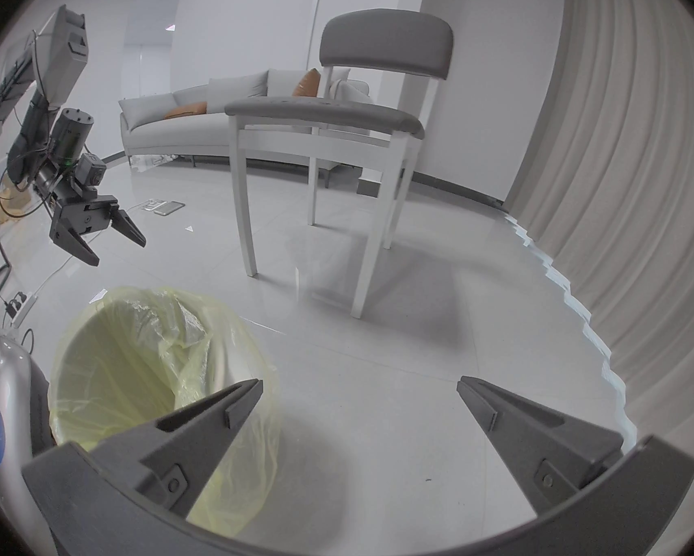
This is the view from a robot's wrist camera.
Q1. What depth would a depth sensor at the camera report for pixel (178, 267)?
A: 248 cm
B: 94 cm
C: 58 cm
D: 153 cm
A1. C

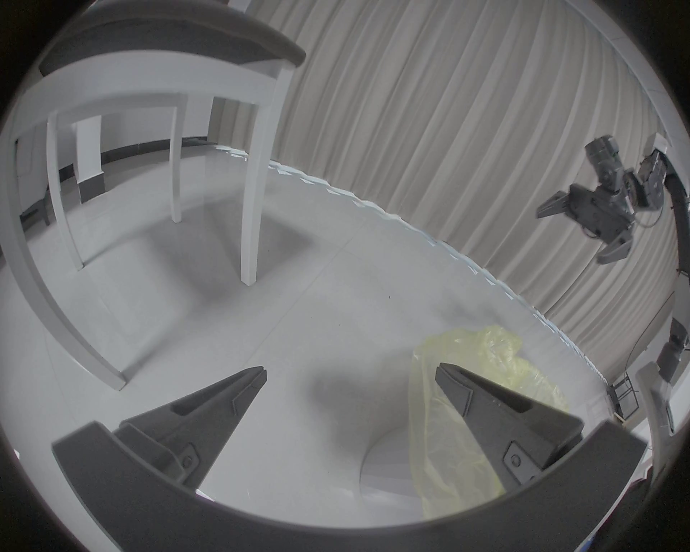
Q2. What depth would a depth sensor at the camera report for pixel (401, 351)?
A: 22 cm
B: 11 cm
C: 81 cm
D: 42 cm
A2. D

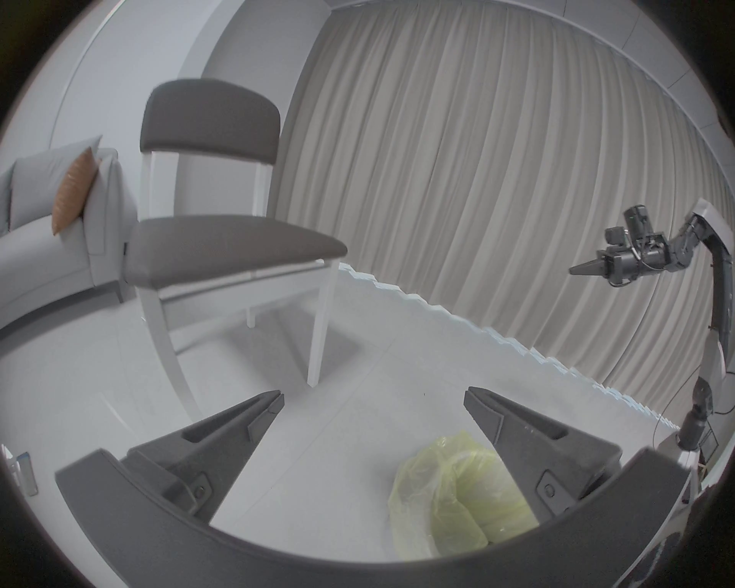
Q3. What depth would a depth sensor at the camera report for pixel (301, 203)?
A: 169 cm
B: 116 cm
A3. A

